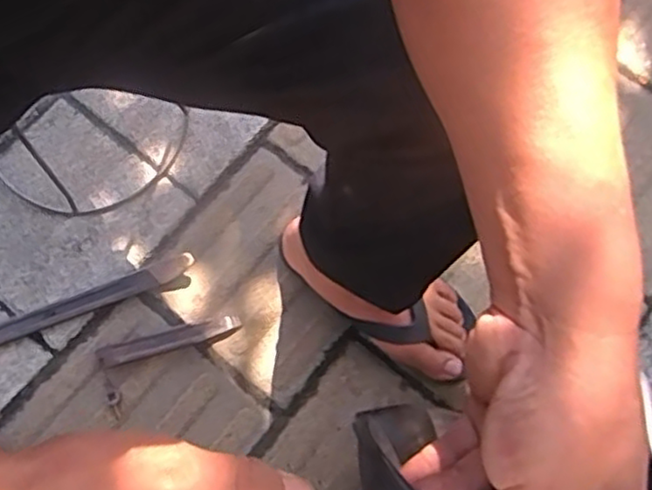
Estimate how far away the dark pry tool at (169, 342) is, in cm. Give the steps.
Edges: (98, 360), (240, 321)
Physical size across the line of sight ≈ 17.4 cm
Size in the image = √((240 - 98)² + (360 - 321)²) = 147 px
Focal length ≈ 680 px
Distance from the camera = focal length · physical size / size in the image = 680 · 17.4 / 147 = 80.5 cm
